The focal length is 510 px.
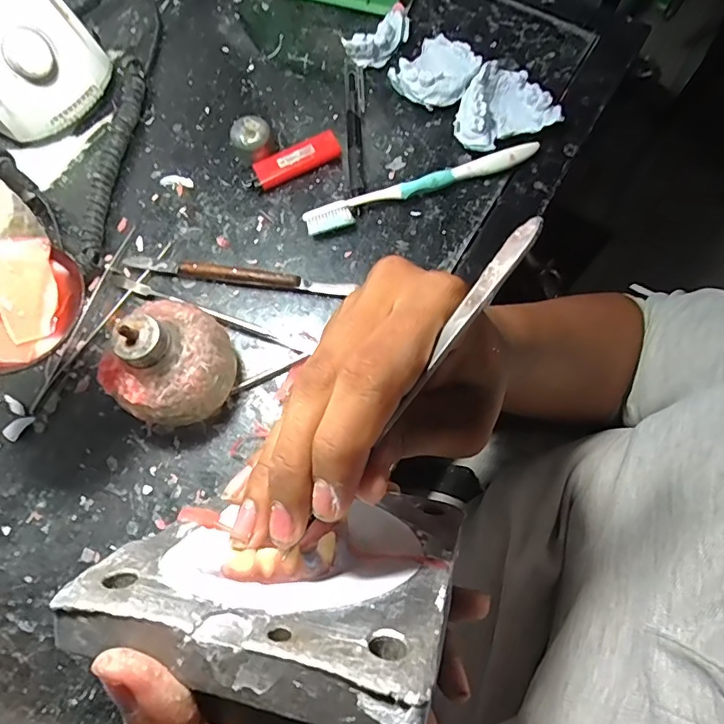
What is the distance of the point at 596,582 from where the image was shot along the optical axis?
0.26m

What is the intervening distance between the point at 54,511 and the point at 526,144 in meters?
0.42

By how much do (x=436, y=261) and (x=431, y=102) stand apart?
0.435ft

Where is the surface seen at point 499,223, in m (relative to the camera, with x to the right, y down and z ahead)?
(0.103, -0.104, 0.385)

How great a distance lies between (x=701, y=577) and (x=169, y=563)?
0.733 ft

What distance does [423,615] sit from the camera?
0.518 ft

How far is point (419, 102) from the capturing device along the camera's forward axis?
1.326 ft

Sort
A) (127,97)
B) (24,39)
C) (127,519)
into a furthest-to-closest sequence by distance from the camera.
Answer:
(127,97) → (24,39) → (127,519)

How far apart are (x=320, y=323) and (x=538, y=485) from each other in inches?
7.03

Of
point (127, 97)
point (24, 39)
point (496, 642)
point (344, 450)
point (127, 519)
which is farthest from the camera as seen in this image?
point (127, 97)

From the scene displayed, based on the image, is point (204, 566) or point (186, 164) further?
point (186, 164)

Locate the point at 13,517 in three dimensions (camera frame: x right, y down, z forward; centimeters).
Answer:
(-22.3, 10.0, 32.8)

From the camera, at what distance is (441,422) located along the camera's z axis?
19.5 cm

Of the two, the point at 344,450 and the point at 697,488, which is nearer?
the point at 344,450

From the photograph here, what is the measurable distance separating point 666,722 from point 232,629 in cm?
17.4

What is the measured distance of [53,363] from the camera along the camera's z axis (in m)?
0.36

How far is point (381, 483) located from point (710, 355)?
269 mm

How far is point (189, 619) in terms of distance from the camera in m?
0.15

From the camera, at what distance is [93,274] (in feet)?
1.21

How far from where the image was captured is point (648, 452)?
0.945 ft

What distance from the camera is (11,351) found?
0.835 ft

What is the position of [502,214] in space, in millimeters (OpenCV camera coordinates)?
(107, -112, 389)

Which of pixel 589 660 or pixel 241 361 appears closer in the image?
pixel 589 660
